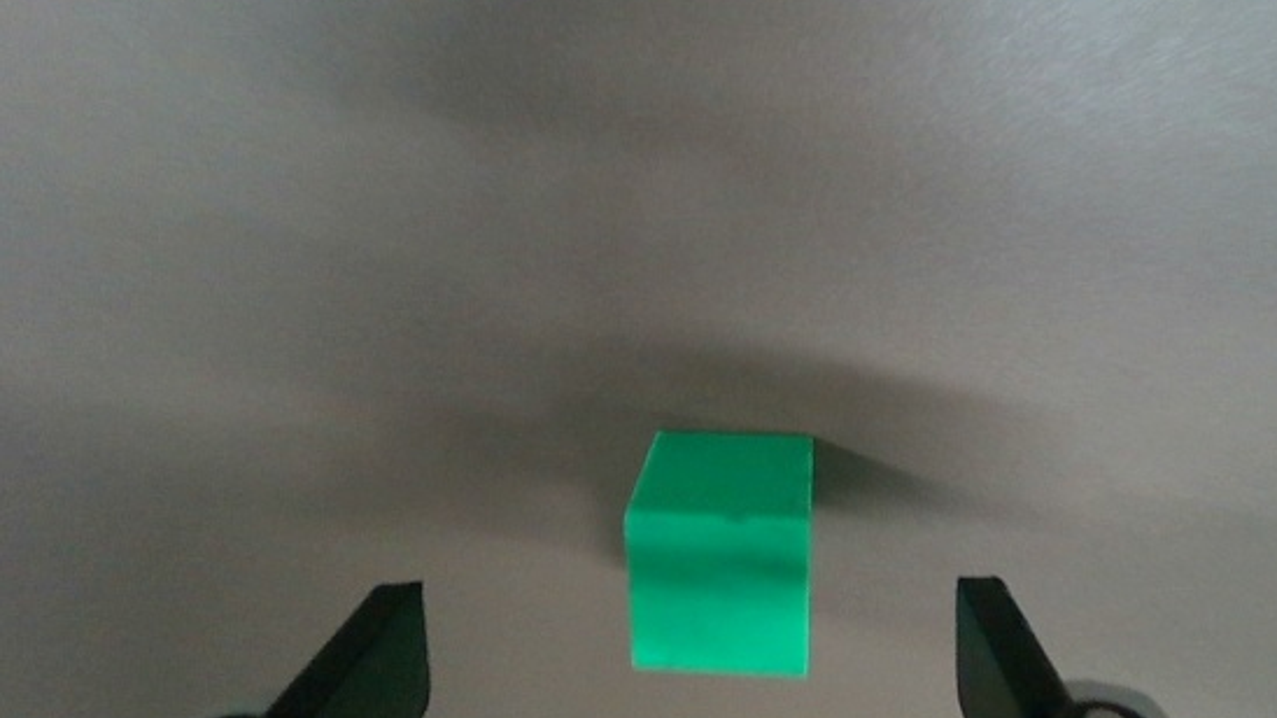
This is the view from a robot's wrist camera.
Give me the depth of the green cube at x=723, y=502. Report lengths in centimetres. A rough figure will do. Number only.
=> 17
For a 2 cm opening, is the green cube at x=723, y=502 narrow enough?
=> No.
